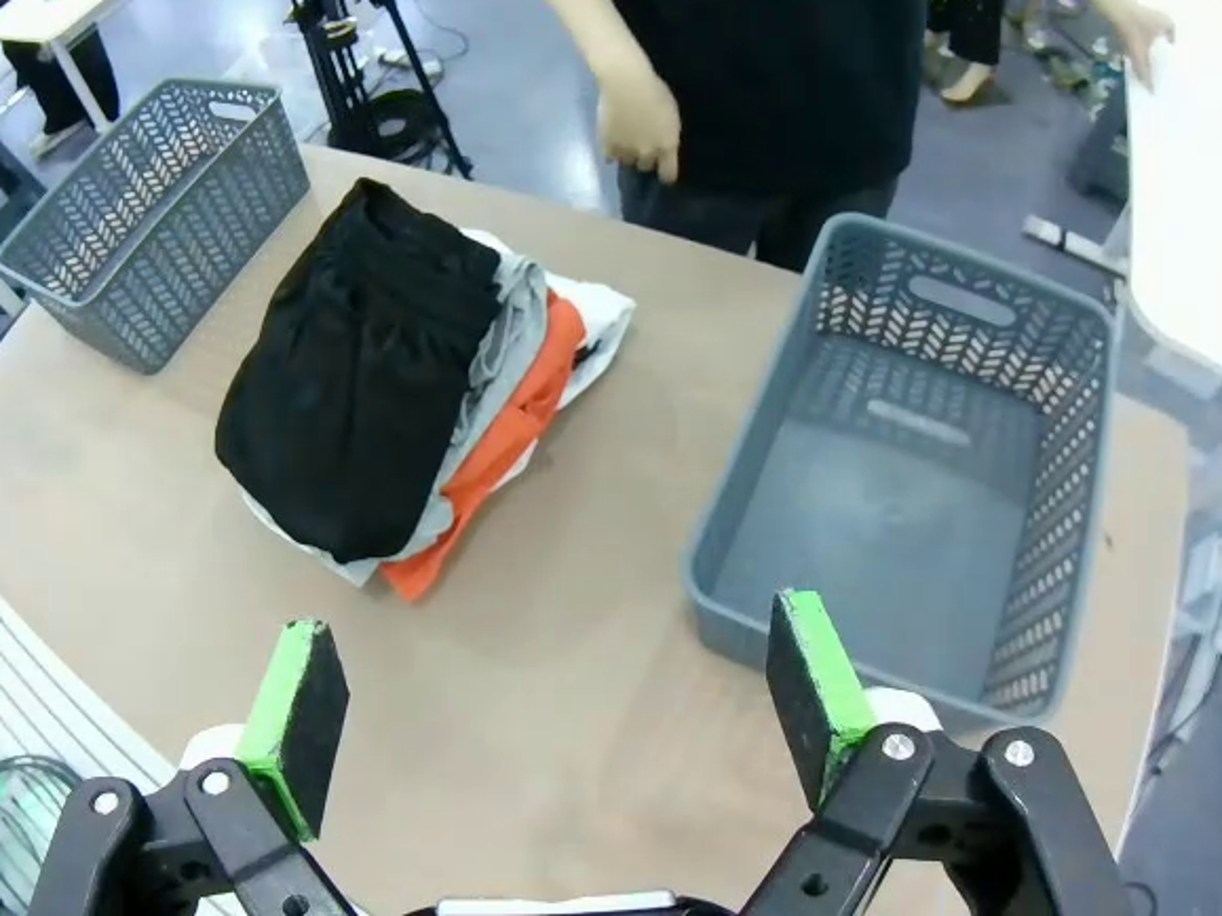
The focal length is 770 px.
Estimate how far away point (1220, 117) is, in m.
0.76
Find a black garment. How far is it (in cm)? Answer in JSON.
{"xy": [359, 378], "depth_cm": 44.8}
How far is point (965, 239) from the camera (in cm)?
181.0
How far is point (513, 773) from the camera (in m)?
0.47
